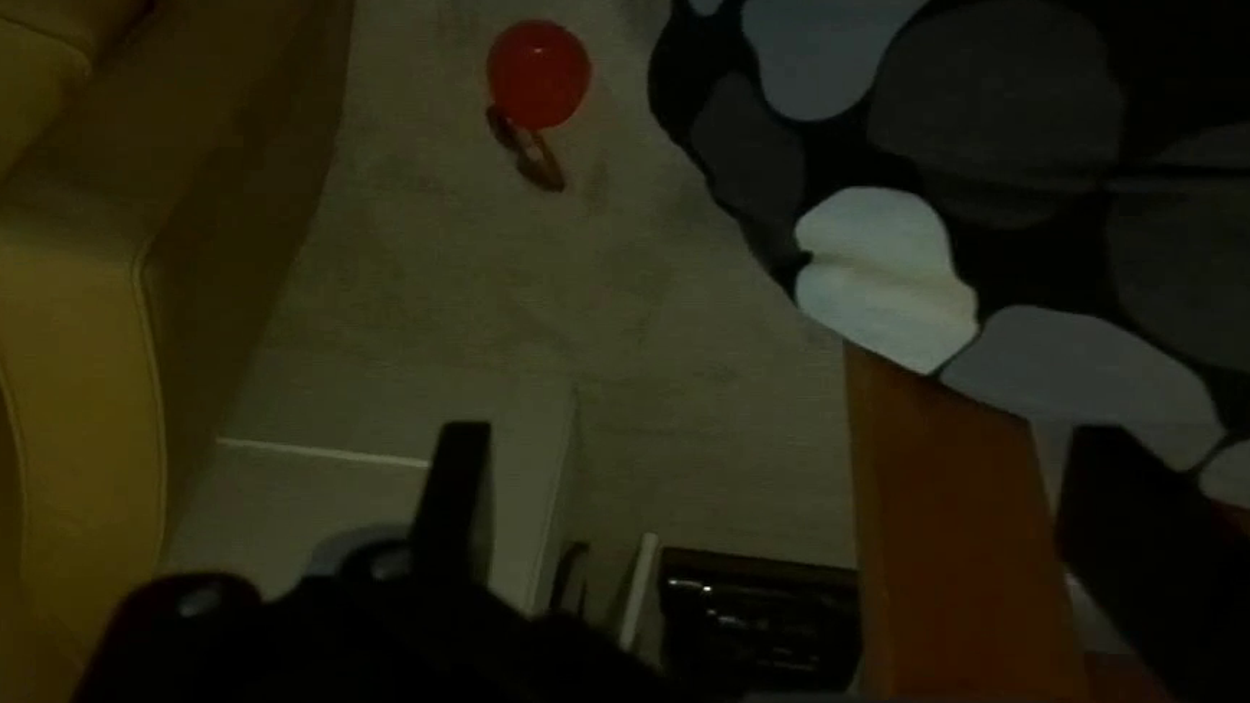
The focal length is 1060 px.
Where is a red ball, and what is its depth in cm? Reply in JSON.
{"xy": [537, 52], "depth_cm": 118.4}
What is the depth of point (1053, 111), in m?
0.405
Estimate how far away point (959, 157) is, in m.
0.440
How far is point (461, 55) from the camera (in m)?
1.212
